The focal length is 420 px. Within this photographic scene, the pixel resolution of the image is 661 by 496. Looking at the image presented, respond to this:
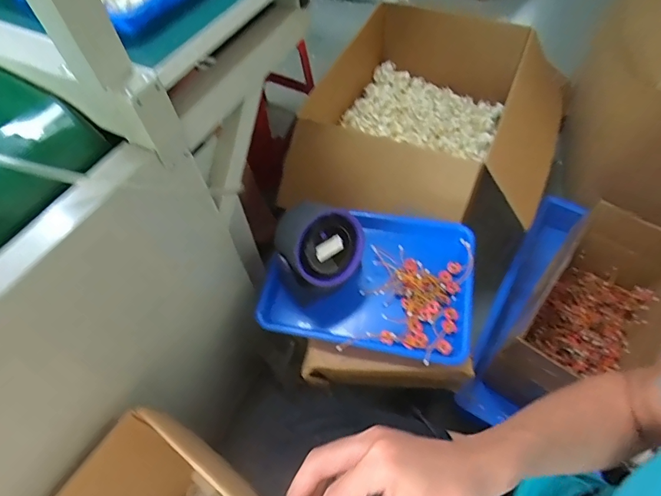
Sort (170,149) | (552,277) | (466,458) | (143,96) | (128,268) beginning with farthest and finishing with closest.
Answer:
(552,277) > (128,268) > (170,149) > (143,96) > (466,458)

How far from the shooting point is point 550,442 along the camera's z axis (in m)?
0.334

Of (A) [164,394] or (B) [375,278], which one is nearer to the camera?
(A) [164,394]

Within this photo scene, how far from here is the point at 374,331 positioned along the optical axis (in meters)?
0.672

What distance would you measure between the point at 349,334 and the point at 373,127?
681 mm

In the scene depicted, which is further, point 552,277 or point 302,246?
point 552,277

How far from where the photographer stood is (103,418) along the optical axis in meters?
0.546

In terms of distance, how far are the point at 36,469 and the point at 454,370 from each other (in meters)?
0.553

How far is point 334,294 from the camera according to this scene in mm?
707

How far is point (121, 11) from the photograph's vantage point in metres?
0.427

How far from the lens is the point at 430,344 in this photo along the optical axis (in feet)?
2.115

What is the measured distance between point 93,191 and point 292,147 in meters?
0.540

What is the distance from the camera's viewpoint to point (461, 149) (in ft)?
3.828

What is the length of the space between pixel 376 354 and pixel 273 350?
1.284 ft

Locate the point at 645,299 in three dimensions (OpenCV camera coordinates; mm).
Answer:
(685, 112, 913)

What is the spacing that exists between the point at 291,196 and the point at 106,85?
59.6 centimetres

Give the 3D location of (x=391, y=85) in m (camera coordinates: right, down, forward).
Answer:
(0.183, -0.488, 1.260)

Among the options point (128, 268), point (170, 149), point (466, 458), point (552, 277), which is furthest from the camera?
point (552, 277)

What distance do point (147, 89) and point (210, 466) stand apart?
405mm

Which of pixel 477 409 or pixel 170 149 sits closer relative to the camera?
pixel 170 149

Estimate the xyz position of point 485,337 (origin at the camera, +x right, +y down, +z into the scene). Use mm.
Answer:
(383, 220, 1038)

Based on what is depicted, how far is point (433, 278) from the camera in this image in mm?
694

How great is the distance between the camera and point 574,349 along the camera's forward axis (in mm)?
881
